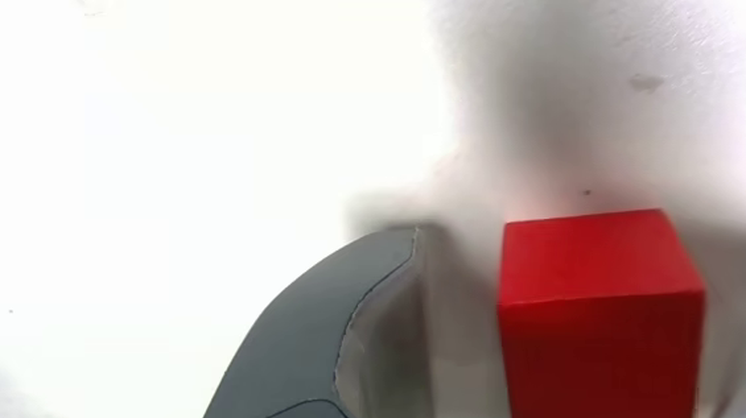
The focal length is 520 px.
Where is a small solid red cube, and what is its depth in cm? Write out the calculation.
Location: (601, 328)
Edges: (498, 325), (703, 325)
Size in the image = 703 - 498 = 205 px
Real size ≈ 4.0 cm
Depth = focal length × real size / size in the image = 520 × 4.0 / 205 = 10.1 cm
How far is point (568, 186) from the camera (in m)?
0.130
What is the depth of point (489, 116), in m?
0.124
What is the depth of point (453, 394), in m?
0.172
